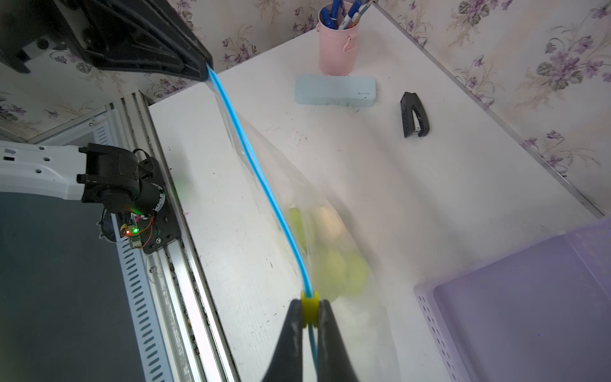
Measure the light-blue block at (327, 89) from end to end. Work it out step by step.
Physical span ≈ 19.5 cm
Edges: (295, 88), (376, 91)
Span in the image = √((376 - 295)² + (91 - 88)²) = 81 px
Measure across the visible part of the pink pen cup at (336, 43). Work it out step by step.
Physical span ≈ 9.1 cm
Edges: (319, 42), (357, 45)
Span in the image = √((357 - 319)² + (45 - 42)²) = 38 px
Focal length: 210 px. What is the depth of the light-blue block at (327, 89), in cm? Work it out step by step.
Distance = focal length × physical span / span in the image = 210 × 19.5 / 81 = 50.6 cm
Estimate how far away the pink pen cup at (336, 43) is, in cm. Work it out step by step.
Distance = focal length × physical span / span in the image = 210 × 9.1 / 38 = 50.3 cm
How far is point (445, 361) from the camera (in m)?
0.343
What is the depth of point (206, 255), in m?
0.418
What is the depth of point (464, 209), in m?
0.429
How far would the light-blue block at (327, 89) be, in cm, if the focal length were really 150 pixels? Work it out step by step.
Distance = focal length × physical span / span in the image = 150 × 19.5 / 81 = 36.1 cm
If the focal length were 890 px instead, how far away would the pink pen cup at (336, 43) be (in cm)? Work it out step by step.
Distance = focal length × physical span / span in the image = 890 × 9.1 / 38 = 213.1 cm
